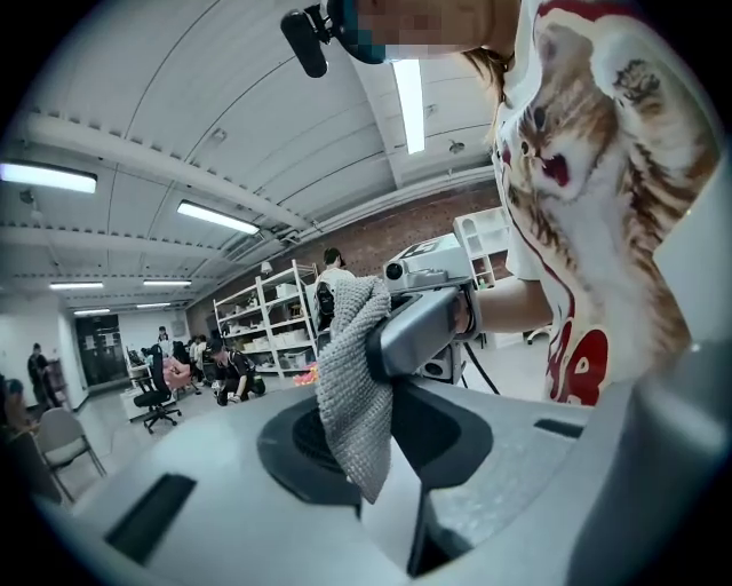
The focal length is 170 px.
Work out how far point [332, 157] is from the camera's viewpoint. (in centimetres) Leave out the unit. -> 191.9
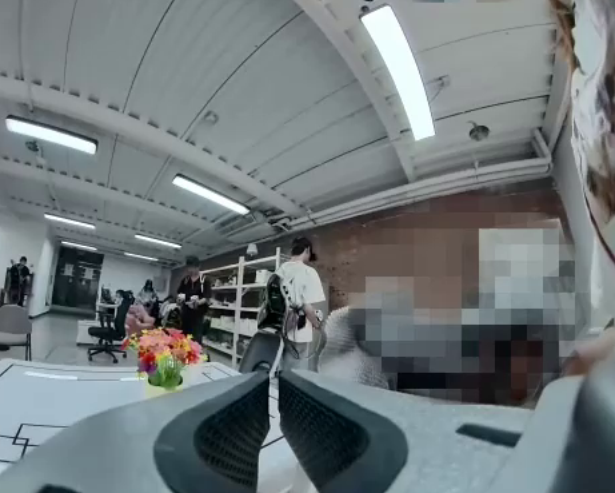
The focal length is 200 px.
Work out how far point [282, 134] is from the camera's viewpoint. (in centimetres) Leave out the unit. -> 221.4
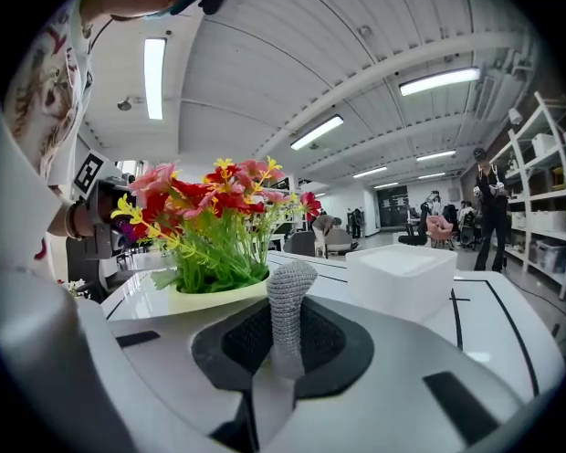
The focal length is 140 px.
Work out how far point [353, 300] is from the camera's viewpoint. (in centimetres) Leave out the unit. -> 18.7
